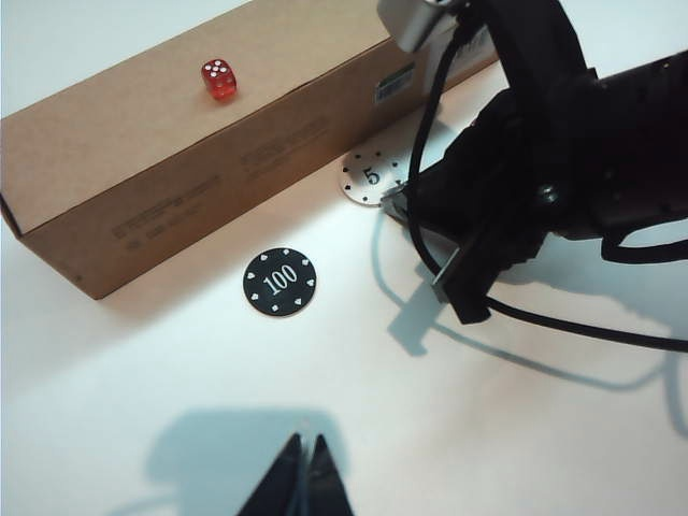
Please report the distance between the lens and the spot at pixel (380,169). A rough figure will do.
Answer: 290 millimetres or so.
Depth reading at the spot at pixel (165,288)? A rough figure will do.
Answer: Depth: 256 millimetres.
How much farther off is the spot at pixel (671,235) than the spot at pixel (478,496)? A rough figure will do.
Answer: Looks like 57 millimetres.
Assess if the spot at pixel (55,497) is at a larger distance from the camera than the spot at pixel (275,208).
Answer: no
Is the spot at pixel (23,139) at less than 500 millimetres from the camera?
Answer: yes
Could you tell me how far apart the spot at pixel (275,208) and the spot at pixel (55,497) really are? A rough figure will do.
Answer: I get 172 millimetres.
